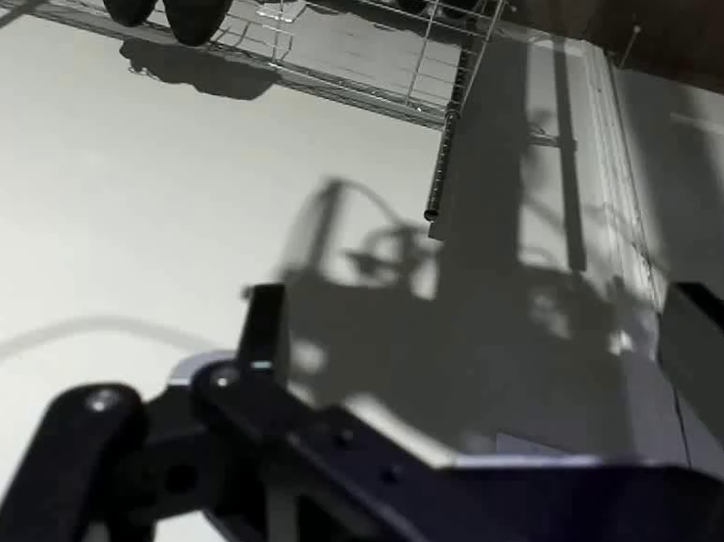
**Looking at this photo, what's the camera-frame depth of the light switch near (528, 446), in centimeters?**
Maybe 74.4 cm.

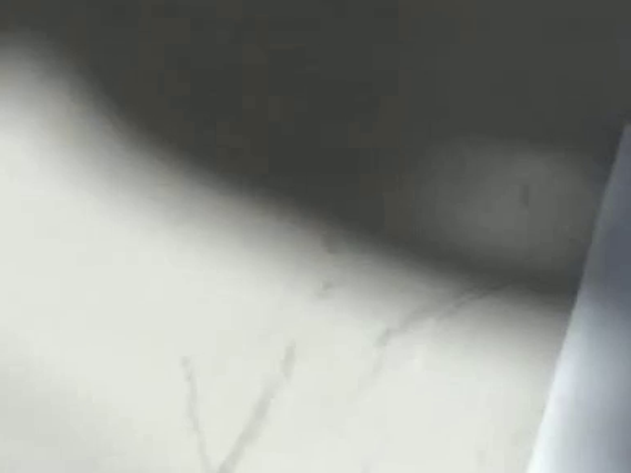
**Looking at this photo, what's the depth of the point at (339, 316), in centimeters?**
Maybe 22.5 cm.

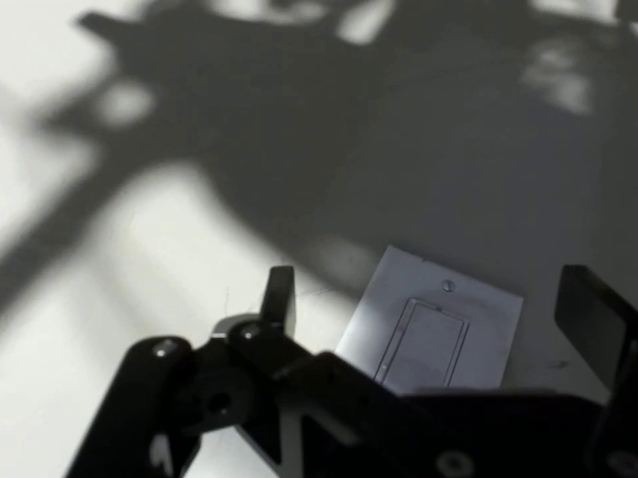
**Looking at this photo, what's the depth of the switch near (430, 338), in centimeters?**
Maybe 25.1 cm.

